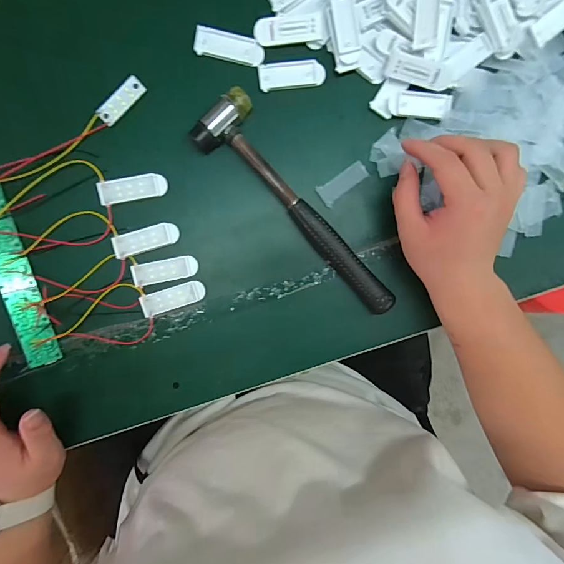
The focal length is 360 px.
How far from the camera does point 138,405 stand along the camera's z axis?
0.34 metres

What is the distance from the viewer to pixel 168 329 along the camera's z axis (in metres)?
0.34

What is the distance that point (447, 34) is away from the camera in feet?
1.02

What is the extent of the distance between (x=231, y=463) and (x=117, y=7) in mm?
403

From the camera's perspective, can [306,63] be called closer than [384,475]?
No

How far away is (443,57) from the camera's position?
0.32 m

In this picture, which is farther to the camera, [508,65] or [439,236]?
[508,65]

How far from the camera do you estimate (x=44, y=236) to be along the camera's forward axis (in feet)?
1.06

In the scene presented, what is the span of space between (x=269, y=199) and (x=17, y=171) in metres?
0.21

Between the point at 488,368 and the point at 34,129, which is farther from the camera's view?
the point at 34,129

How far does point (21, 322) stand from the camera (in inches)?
12.47

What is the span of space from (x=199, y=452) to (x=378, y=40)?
39.6cm

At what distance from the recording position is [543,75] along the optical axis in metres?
0.32

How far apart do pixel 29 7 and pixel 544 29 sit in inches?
17.36

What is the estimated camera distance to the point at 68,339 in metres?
0.33

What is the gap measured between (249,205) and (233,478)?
0.770 ft

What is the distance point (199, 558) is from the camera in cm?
21.3

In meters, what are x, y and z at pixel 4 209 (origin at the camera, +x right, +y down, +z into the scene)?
(-0.240, -0.062, 0.313)

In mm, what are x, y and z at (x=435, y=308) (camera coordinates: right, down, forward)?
(139, 24, 321)

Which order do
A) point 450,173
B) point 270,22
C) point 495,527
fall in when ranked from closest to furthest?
point 495,527 < point 450,173 < point 270,22

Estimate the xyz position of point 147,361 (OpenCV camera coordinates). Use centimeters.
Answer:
(-13.0, 7.7, 34.3)

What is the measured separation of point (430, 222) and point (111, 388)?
0.33 m

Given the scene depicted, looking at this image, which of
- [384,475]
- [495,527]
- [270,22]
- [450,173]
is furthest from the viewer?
[270,22]
